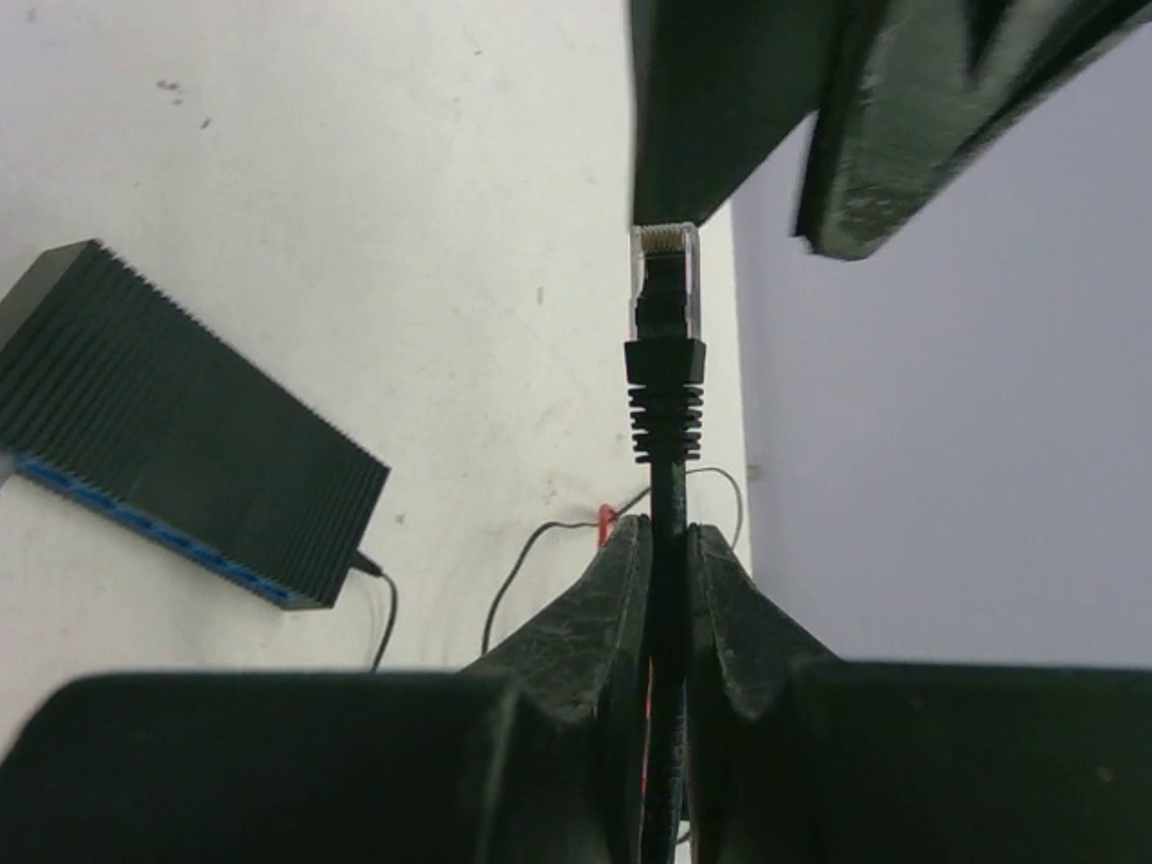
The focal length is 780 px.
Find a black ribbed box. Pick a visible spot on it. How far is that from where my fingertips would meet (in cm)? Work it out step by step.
Where the fingertips would meet: pixel (665, 526), depth: about 14.9 cm
Black ribbed box: pixel (90, 382), depth: about 23.5 cm
Ahead = object depth - fingertip depth = 23.5 - 14.9 = 8.6 cm
Right of the fingertips: about -17.6 cm
Down from the fingertips: about -3.3 cm
Straight-line distance = sqrt(ahead^2 + right^2 + down^2) = sqrt(8.6^2 + (-17.6)^2 + (-3.3)^2) = 19.9 cm
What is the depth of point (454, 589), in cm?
40.7
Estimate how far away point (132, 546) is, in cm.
26.5
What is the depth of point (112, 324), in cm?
24.1
